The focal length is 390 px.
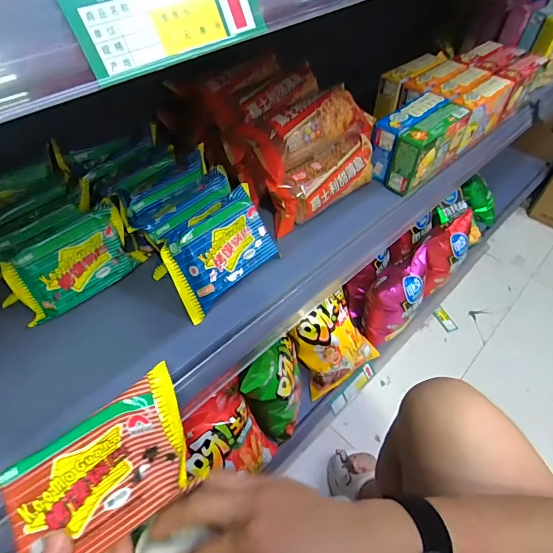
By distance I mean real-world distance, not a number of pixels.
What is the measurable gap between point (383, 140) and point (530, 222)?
0.89 m

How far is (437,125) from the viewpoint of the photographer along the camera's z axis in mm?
563

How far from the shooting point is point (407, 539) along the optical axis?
0.840 ft

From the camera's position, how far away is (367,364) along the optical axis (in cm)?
82.3

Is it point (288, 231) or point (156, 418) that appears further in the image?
point (288, 231)

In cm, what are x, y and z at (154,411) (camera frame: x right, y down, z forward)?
(-9.6, 10.6, 31.0)

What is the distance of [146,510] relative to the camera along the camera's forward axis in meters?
0.27

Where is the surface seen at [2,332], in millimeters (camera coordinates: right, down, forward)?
(-324, 66, 466)

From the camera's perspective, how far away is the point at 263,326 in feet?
1.62

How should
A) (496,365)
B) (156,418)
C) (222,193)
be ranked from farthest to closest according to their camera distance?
1. (496,365)
2. (222,193)
3. (156,418)

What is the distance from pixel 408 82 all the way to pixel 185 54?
0.58 m

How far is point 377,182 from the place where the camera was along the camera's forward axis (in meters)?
0.64

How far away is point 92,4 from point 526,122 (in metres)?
0.86

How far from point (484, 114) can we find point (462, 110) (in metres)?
0.08

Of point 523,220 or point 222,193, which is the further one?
point 523,220

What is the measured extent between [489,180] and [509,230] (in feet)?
0.58

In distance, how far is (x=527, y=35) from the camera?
772mm

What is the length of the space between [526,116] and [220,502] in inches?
34.00

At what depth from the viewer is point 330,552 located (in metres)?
0.24

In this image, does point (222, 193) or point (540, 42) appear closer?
point (222, 193)

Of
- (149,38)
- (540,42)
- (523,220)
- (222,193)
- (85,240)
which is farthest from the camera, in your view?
(523,220)

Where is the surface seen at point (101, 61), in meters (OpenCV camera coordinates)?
(-0.075, -0.092, 0.168)

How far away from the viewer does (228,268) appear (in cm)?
46.6
